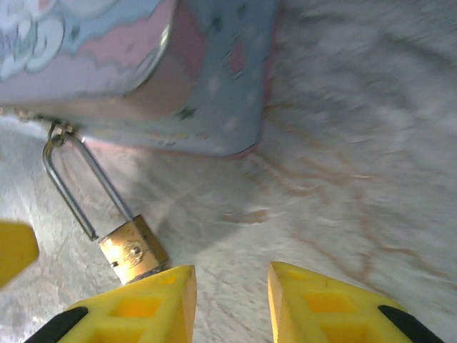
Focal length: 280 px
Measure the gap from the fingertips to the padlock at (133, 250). 0.061m
